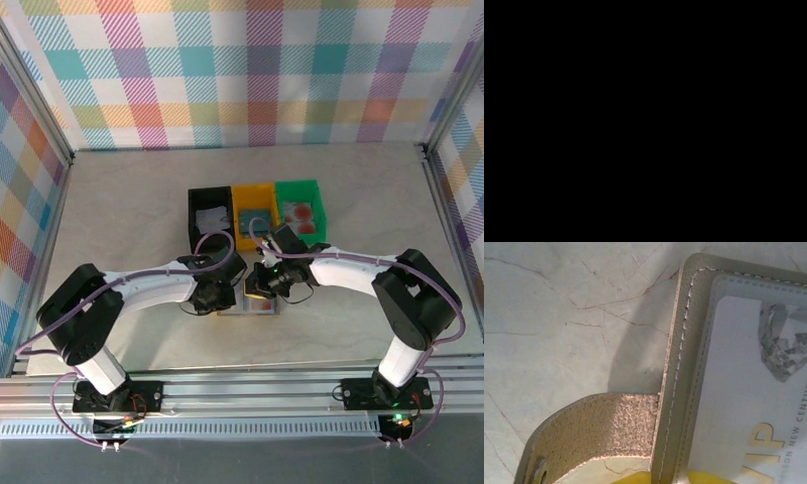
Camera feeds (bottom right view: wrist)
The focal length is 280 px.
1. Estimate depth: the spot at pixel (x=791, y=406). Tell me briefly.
Maybe 3.3 inches.
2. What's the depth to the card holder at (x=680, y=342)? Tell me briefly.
Looks like 3.2 inches.
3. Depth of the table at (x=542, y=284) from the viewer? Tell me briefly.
Roughly 3.2 inches from the viewpoint.
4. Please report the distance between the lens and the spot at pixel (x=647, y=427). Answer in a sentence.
The spot at pixel (x=647, y=427) sits about 3.5 inches away.
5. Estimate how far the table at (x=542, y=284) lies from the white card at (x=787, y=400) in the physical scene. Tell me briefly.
About 3.1 inches apart.
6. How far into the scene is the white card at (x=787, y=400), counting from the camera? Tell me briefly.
Roughly 3.2 inches.
